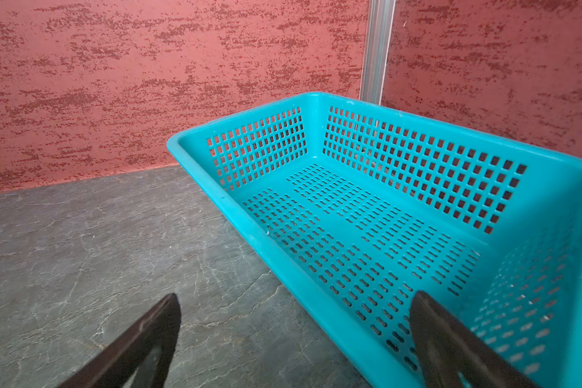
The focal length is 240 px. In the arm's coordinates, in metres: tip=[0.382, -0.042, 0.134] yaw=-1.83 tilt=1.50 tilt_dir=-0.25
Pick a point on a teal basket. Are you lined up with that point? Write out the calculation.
Teal basket: at (243, 116)
Going straight down, the gripper lands: below the image
Error right in the image ≈ -0.064 m
Error up in the image ≈ 0.265 m
Image right, in the arm's axes = (cos(yaw), sin(yaw)) = (cos(-1.83), sin(-1.83)) = (-0.256, -0.967)
Image up, in the arm's axes = (-sin(yaw), cos(yaw)) = (0.967, -0.256)
Move = error right × image right + error up × image up = -0.064 × (-0.256, -0.967) + 0.265 × (0.967, -0.256) = (0.273, -0.006) m
Goal = tip + move = (0.382, -0.042) + (0.273, -0.006) = (0.655, -0.048) m
Length of the move = √(0.273² + (-0.006)²) = 0.273 m
Lined up (within 0.02 m)? 0.273 ≥ 0.02, so no
